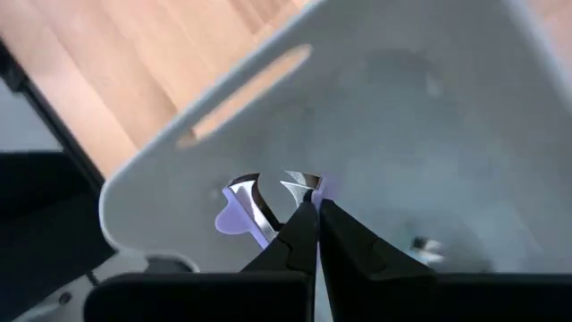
What's the depth of the spot at pixel (471, 173) in this frame?
1: 9.0 cm
2: 13.8 cm
Answer: 2
Which of the pale grey bin at (429, 134) and the spot at pixel (75, 124) is the camera farther from?
1: the spot at pixel (75, 124)
2: the pale grey bin at (429, 134)
Answer: 1
Compute the depth of the spot at pixel (503, 260) in camera coordinates.
1: 20.1 cm
2: 39.6 cm
3: 28.2 cm
4: 14.4 cm
Answer: 4
closest to cam between the spot at pixel (126, 293) and the spot at pixel (416, 131)?
1: the spot at pixel (416, 131)
2: the spot at pixel (126, 293)
Answer: 2
Tell me the distance from the viewpoint to the spot at pixel (559, 249).
1: 13.4 cm
2: 28.8 cm
Answer: 1
What depth would a depth sensor at the camera report for the spot at pixel (505, 20)?
1: 5.5 cm
2: 2.5 cm
3: 11.7 cm
4: 1.2 cm
Answer: 3
How long would a straight line from the pale grey bin at (429, 134) to the spot at pixel (559, 249) be?
1: 27.1 cm
2: 49.8 cm
3: 8.0 cm
4: 14.8 cm
Answer: 3
how far apart the spot at pixel (505, 20) and the spot at pixel (503, 260)
1: 5.7 cm
2: 2.9 cm
3: 11.3 cm
Answer: 3
